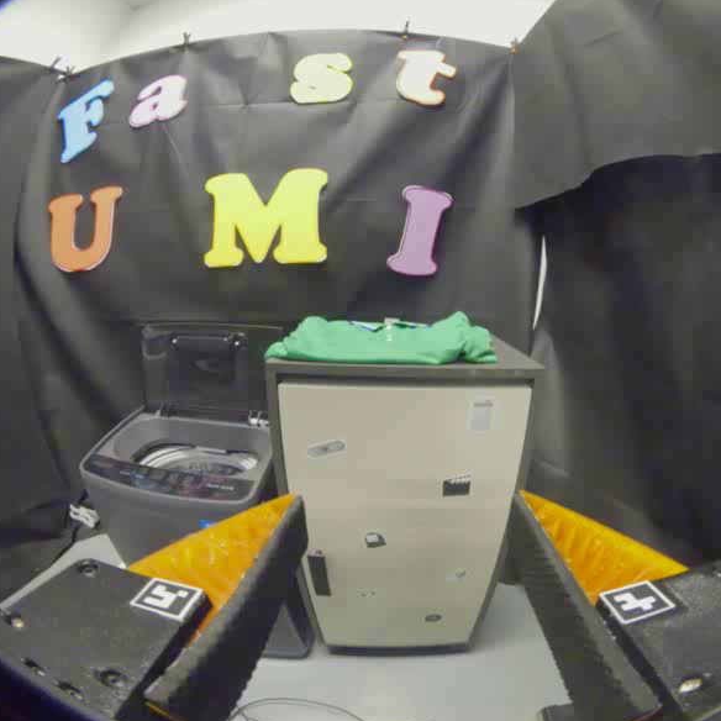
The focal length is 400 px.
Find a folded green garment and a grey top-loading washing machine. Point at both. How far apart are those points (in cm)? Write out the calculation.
Folded green garment: pixel (383, 340), depth ≈ 62.4 cm
Grey top-loading washing machine: pixel (174, 488), depth ≈ 53.1 cm
Gap in the image plane ≈ 45.2 cm
Depth gap = 62.4 − 53.1 = 9.3 cm
Total distance = √(gap in the image plane² + depth gap²) = √(45.2² + 9.3²) = 46.1 cm
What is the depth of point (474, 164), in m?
1.079
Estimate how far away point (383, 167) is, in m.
1.040
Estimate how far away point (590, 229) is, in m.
0.836
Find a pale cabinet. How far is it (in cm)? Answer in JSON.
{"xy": [401, 489], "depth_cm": 56.0}
